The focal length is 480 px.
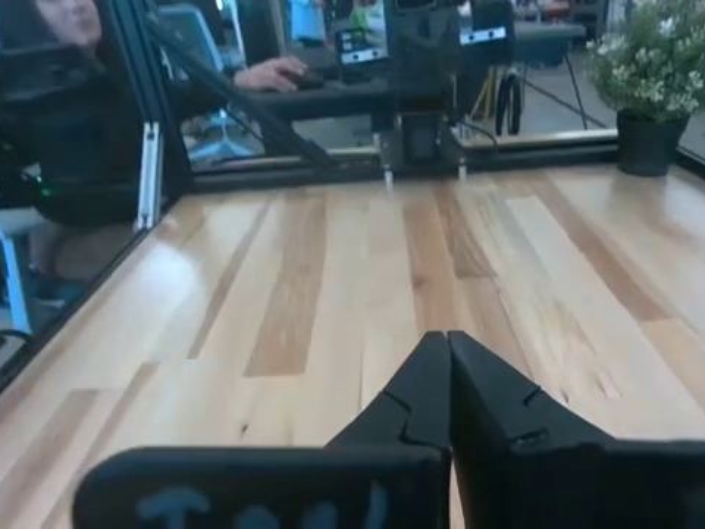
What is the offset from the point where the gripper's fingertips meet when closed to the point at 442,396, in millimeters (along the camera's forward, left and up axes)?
(-35, 6, -1)

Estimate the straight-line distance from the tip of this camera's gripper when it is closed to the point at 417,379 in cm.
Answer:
3.2

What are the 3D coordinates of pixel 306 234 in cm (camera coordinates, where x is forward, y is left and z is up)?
(57.2, 5.4, 3.6)

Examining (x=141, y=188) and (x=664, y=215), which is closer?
(x=664, y=215)

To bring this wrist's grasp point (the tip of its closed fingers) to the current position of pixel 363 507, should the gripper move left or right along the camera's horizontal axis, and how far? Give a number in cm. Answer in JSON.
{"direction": "left", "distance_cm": 1.9}

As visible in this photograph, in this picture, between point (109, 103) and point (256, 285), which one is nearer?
point (256, 285)

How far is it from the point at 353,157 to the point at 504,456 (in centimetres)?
72.4

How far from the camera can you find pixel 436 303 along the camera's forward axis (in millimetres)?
418

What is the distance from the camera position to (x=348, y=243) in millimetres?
541

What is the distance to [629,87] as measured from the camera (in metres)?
0.538

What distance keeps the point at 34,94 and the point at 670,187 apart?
0.907 meters

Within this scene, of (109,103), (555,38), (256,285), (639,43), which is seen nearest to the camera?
(256,285)

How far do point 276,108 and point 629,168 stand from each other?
2.327ft

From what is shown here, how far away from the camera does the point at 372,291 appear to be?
1.466 ft

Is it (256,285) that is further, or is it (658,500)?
(256,285)

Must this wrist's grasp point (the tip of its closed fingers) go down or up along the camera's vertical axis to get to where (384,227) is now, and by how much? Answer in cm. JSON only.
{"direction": "up", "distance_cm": 6.4}

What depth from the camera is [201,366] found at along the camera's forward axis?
382 millimetres

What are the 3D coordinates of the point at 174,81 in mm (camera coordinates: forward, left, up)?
(667, 240, 247)

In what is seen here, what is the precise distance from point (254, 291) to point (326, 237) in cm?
12.3

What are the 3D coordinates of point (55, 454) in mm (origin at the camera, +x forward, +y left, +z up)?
(323, 191, -123)

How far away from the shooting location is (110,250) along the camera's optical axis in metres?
0.589

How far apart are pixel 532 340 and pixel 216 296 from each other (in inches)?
11.57

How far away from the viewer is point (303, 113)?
104.5 cm

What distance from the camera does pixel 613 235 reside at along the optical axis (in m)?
0.488

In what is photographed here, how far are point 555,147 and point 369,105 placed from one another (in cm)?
46.1

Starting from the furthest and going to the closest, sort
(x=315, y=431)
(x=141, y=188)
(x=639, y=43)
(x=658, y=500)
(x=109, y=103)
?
1. (x=109, y=103)
2. (x=141, y=188)
3. (x=639, y=43)
4. (x=315, y=431)
5. (x=658, y=500)

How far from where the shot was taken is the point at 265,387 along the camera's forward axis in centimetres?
35.3
